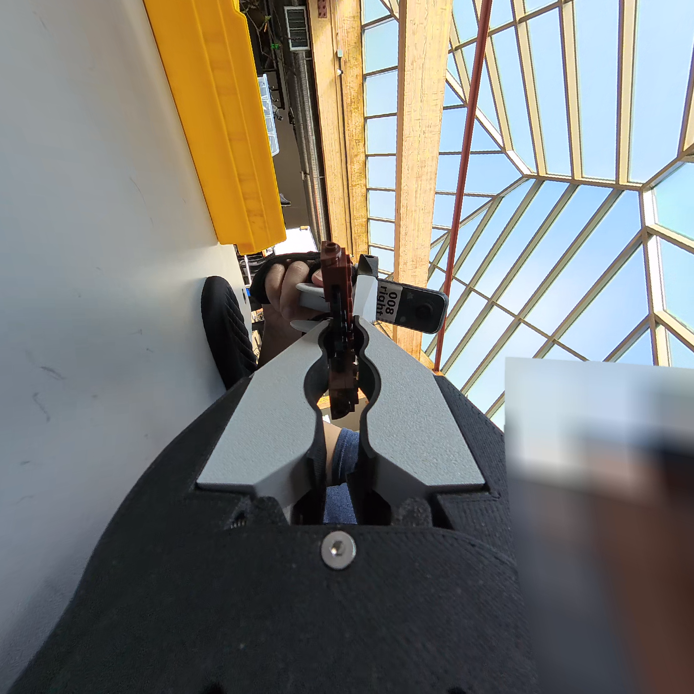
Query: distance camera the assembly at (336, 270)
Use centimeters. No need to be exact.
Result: Estimated at 11 centimeters.
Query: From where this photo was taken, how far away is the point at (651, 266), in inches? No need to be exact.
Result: 155 inches.
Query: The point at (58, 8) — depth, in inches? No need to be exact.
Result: About 5 inches.
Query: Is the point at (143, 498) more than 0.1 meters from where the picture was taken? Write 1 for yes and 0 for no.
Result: 0
